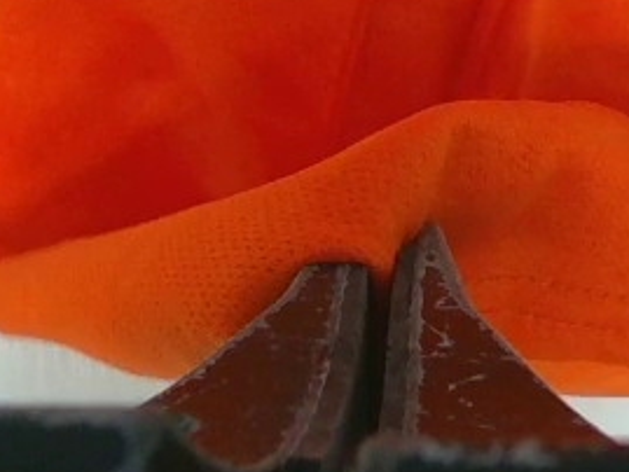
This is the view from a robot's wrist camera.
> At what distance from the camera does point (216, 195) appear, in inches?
Point (216, 195) sits about 9.6 in away.
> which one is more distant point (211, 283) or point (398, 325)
Point (211, 283) lies farther out.
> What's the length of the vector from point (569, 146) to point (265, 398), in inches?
Best guess: 3.6 in.
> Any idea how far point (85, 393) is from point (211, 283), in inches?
Roughly 5.6 in in a straight line.
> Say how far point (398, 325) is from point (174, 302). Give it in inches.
Just about 1.8 in.
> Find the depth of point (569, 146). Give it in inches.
Point (569, 146) sits about 6.3 in away.
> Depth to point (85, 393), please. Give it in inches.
10.5 in.
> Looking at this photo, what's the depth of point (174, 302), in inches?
I'd say 5.5 in.
